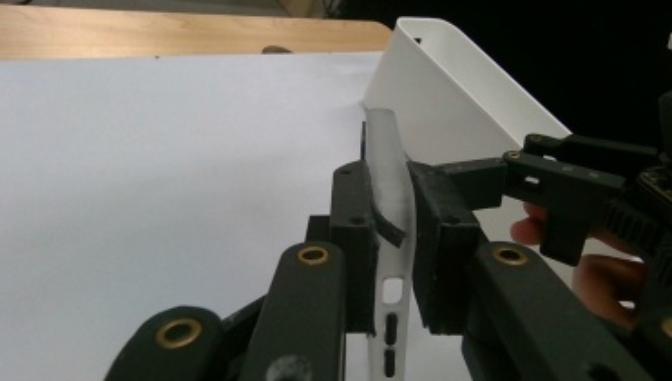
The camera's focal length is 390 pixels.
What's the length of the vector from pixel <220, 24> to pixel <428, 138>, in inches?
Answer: Looks like 10.9 inches.
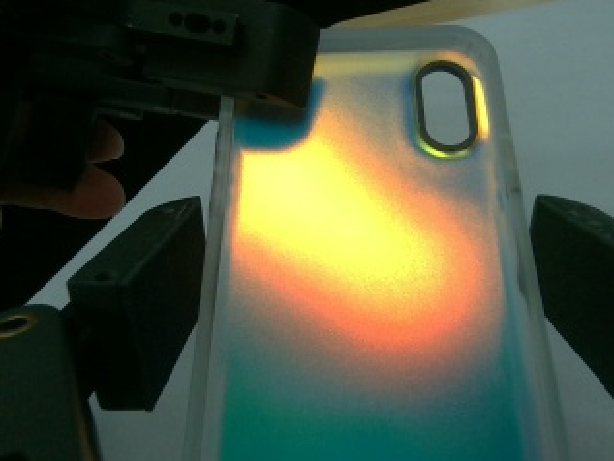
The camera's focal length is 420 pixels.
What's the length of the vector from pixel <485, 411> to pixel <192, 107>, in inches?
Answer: Looks like 4.4 inches.
